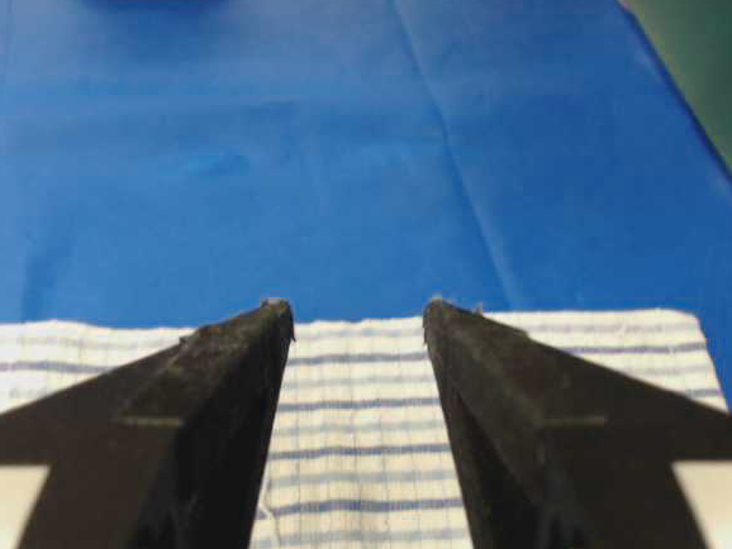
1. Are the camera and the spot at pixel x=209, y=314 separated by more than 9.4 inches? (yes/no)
yes
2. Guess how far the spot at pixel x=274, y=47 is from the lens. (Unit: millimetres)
604 millimetres
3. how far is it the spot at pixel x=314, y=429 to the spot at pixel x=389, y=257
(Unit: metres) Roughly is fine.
0.12 metres
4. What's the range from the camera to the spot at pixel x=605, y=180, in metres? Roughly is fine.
0.53 metres
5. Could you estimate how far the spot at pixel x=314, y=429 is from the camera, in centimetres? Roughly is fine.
39 centimetres
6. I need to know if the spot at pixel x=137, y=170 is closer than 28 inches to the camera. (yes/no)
yes
